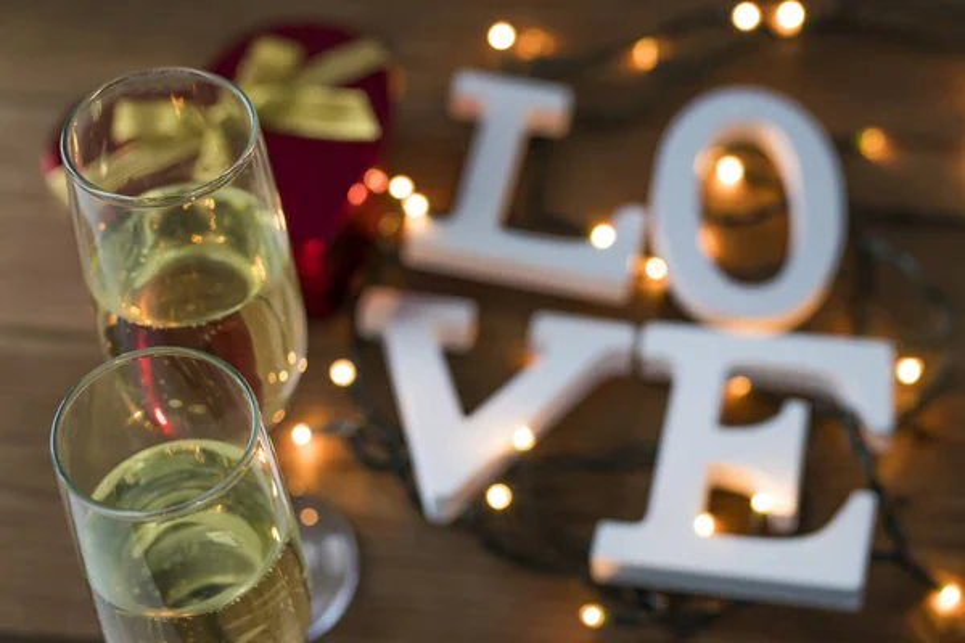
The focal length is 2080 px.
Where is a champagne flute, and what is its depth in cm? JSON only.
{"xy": [184, 225], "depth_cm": 62.9}
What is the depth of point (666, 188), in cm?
77.4
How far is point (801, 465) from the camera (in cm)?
71.1
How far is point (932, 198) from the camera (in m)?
0.777
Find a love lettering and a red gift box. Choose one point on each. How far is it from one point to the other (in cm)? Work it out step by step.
Love lettering: pixel (652, 348), depth: about 73.3 cm
Red gift box: pixel (316, 166), depth: about 76.1 cm
Offset in the image plane: about 13.7 cm
Depth offset = 76.1 - 73.3 = 2.8 cm
Total distance = sqrt(offset in the image plane^2 + depth offset^2) = sqrt(13.7^2 + 2.8^2) = 14.0 cm
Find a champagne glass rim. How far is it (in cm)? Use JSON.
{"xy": [177, 507], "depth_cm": 53.2}
